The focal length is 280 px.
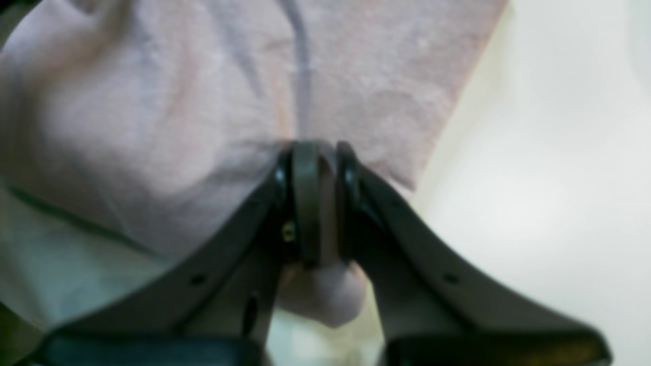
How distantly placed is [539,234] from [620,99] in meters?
0.087

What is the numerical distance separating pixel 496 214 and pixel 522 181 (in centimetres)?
2.2

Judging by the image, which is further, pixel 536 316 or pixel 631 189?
pixel 631 189

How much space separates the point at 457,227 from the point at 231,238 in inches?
4.75

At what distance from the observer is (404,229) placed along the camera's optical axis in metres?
0.072

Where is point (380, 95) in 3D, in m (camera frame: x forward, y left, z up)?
(0.127, -0.025, 0.040)

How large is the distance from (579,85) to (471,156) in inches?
2.81

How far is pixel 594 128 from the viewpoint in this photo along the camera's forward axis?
0.488 ft

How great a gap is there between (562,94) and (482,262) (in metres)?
0.100

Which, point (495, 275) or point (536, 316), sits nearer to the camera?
point (536, 316)

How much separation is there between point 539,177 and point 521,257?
44mm

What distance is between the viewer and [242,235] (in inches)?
2.82

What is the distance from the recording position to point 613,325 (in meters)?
0.150

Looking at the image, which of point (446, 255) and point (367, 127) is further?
point (367, 127)

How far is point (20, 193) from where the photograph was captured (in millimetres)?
124

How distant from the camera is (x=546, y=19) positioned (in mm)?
147

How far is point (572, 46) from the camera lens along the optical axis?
0.485ft

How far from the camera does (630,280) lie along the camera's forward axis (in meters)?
0.150

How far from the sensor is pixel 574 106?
0.148 m

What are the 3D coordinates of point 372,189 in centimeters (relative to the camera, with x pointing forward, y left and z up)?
(8.9, -1.4, -0.2)

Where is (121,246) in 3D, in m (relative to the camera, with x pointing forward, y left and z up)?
(0.127, 0.094, -0.029)
